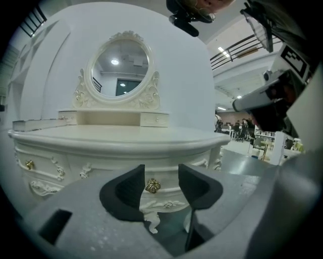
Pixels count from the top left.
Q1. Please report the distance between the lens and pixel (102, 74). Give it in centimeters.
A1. 238.3 cm

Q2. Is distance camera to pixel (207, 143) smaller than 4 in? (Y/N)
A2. N

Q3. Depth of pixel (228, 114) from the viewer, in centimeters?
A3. 430.6 cm

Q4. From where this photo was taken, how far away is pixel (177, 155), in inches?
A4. 5.5 in

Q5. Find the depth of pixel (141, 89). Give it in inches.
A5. 19.3 in

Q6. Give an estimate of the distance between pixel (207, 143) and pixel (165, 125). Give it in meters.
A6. 0.317 m

